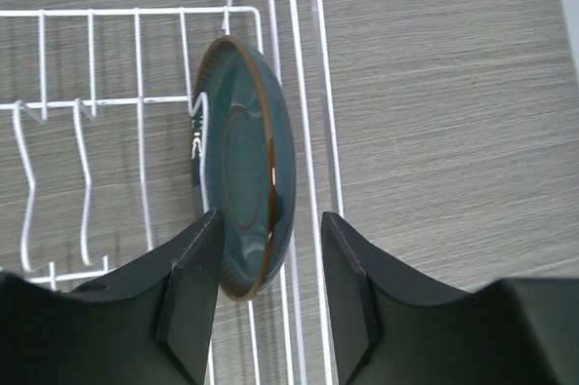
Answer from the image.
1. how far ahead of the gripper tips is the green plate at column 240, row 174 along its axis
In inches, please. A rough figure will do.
2 in along the approach axis.
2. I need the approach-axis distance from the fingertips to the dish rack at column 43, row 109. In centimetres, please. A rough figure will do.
Still 12 cm.
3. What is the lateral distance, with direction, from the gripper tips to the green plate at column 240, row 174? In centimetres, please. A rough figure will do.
Probably 2 cm left.
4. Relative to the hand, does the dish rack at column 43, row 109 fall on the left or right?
Pretty sure it's left.
